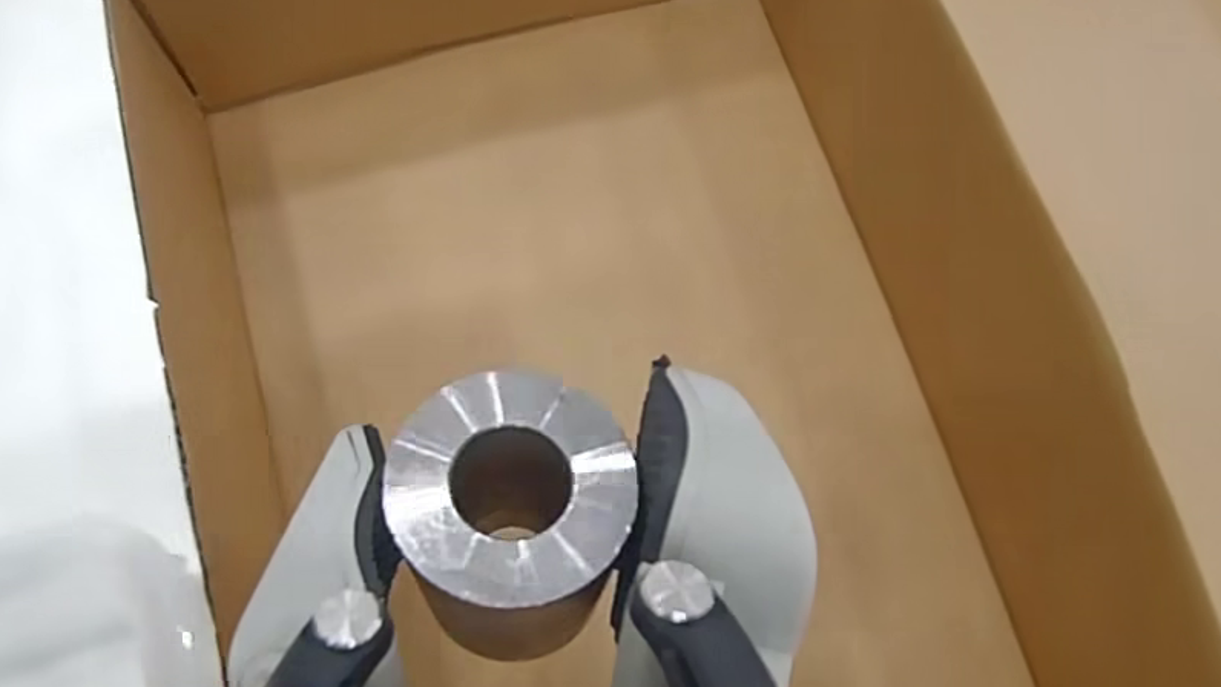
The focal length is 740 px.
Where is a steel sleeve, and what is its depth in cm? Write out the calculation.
Pixel: (437, 519)
Endpoints: (388, 451), (612, 563)
Apparent span = sqrt((612 - 388)^2 + (563 - 451)^2) = 250 px
Real span ≈ 3.7 cm
Distance from the camera = focal length * real span / apparent span = 740 * 3.7 / 250 = 11.0 cm
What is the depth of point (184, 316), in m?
0.18
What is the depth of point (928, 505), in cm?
22.1
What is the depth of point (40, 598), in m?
0.22
